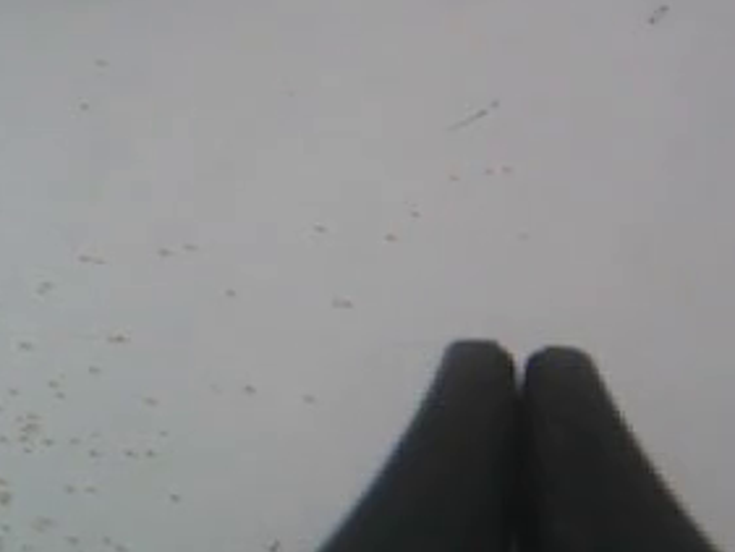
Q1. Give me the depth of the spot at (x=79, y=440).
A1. 14 inches

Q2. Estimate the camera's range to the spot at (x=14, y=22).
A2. 15 inches

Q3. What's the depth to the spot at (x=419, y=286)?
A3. 14 inches

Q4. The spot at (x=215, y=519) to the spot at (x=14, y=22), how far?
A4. 6 inches

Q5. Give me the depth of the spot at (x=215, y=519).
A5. 14 inches

